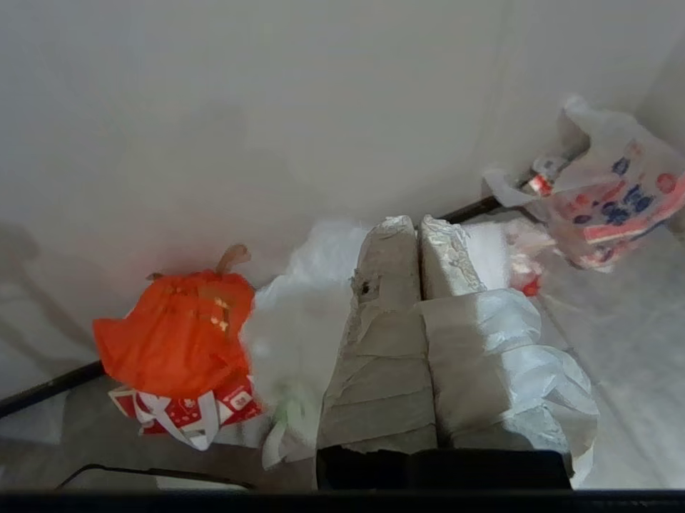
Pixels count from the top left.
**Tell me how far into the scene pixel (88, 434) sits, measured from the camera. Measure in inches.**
36.7 inches.

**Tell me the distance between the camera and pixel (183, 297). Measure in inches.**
28.5 inches.

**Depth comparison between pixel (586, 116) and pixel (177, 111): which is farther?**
Pixel (586, 116).

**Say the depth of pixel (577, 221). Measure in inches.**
35.1 inches.

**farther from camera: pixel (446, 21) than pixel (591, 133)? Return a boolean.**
False

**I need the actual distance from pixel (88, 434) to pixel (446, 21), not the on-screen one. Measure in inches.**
38.3 inches.

